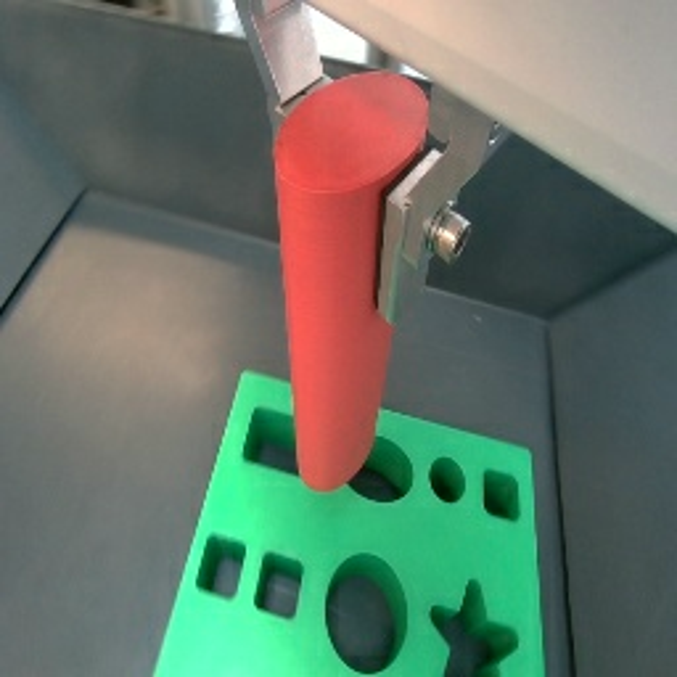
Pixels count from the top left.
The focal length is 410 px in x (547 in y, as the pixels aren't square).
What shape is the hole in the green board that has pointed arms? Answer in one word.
Star
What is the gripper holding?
A red peg
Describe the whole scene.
A metal gripper holds a smooth, elongated red piece above a bright green board with cut-out holes of various shapes. The board lies on the floor of a dark grey bin or enclosure with raised walls.
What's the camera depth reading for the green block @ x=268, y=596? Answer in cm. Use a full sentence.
The green block @ x=268, y=596 has a depth from the camera of 30.1 cm.
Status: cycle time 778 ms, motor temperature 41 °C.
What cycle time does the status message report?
778 ms
